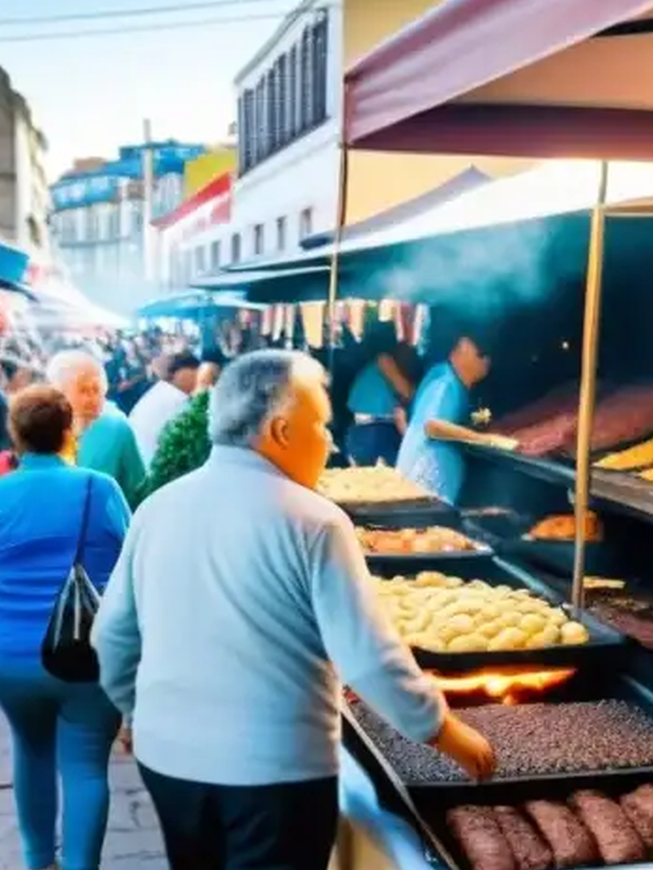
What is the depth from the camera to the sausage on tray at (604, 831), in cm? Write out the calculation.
Edge pixels: (589, 790), (629, 863)
Real size across the line of sight ≈ 17.0 cm
Apparent size = √((629 - 589)² + (863 - 790)²) = 83 px
Focal length ≈ 1340 px
Depth = focal length × real size / apparent size = 1340 × 17.0 / 83 = 274.5 cm
